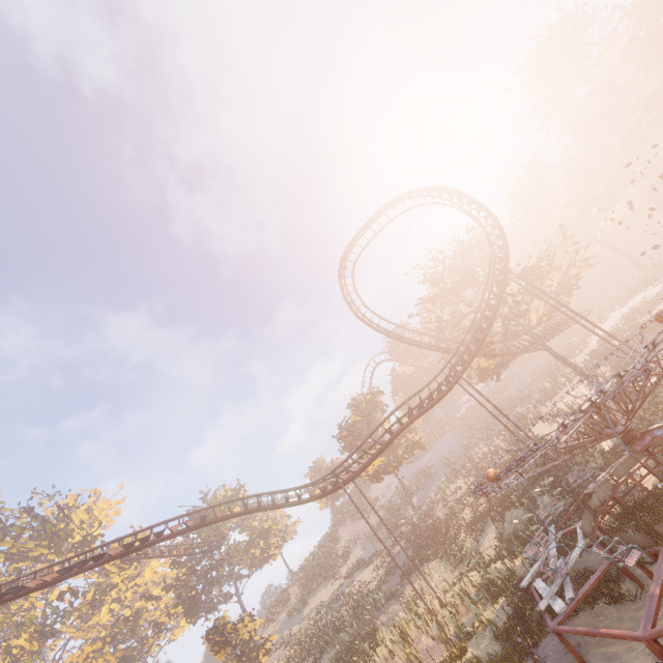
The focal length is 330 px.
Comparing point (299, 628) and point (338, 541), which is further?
point (338, 541)

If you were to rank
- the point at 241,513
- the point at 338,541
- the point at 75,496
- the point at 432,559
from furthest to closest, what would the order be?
the point at 338,541, the point at 75,496, the point at 432,559, the point at 241,513

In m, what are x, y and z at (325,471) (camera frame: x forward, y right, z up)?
(59.22, -1.02, -25.08)

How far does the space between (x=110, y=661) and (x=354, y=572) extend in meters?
30.3

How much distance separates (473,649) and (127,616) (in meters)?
46.8

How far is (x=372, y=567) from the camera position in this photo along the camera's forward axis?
37969 millimetres

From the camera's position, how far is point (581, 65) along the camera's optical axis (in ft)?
173

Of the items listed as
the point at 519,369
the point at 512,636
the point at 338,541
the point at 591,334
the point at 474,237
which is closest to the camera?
the point at 512,636

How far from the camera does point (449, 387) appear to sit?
22250mm

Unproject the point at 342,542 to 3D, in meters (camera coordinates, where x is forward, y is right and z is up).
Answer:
(54.91, 1.80, -34.92)

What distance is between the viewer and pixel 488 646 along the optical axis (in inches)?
505

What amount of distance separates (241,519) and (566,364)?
56419mm

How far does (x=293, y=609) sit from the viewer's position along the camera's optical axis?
44.5 meters

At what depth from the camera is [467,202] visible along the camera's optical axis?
2422 centimetres

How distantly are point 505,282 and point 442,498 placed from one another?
90.7 feet

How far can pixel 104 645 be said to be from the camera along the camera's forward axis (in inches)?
1506

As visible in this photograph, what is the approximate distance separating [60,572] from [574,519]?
28.5 metres

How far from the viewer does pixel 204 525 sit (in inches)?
838

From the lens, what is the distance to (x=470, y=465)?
4175cm

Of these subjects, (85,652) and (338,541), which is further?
(338,541)

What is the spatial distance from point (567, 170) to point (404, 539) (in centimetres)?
6233

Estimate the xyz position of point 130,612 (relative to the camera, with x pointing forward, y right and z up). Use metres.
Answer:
(41.28, -25.09, -35.02)

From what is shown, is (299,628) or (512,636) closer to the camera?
(512,636)
